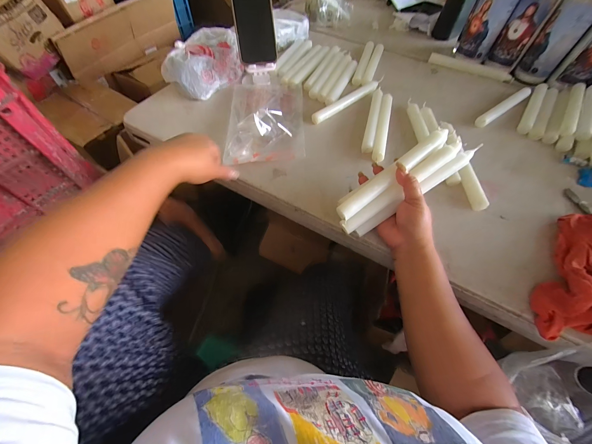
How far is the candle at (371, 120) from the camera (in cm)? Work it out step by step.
Endpoints: (379, 88), (365, 153)
Physical size ≈ 13.7 cm
Size in the image = √((379 − 365)² + (153 − 88)²) = 66 px
Focal length ≈ 250 px
Distance from the camera = focal length × physical size / size in the image = 250 × 13.7 / 66 = 51.9 cm
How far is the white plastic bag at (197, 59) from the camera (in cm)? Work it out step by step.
Endpoints: (161, 66), (243, 66)
Physical size ≈ 19.0 cm
Size in the image = 243 − 161 = 82 px
Distance from the camera = focal length × physical size / size in the image = 250 × 19.0 / 82 = 57.9 cm
